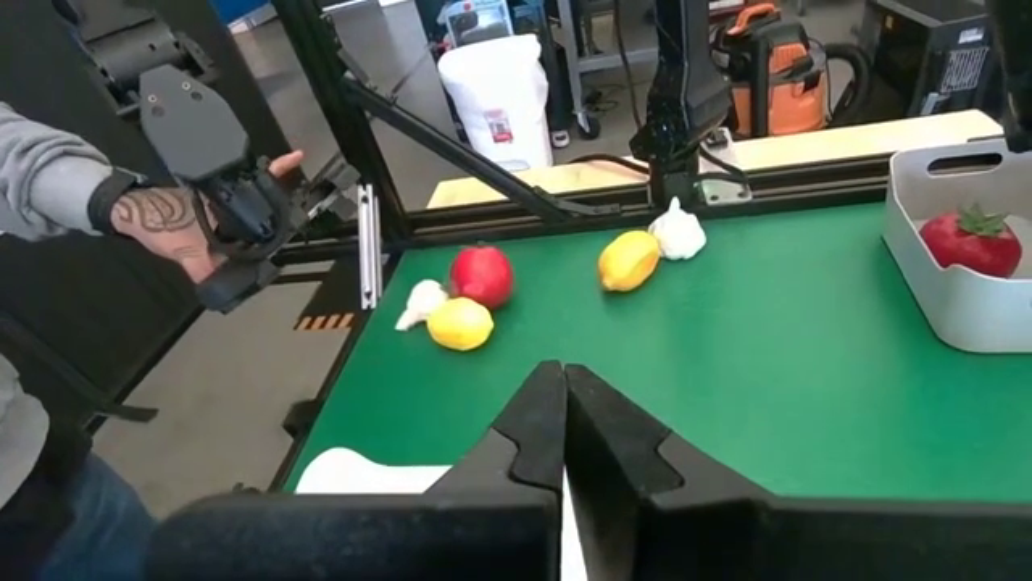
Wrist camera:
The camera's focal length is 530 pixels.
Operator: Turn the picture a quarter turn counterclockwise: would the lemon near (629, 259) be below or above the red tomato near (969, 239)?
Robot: below
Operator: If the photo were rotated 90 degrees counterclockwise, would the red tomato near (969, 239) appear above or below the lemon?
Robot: above
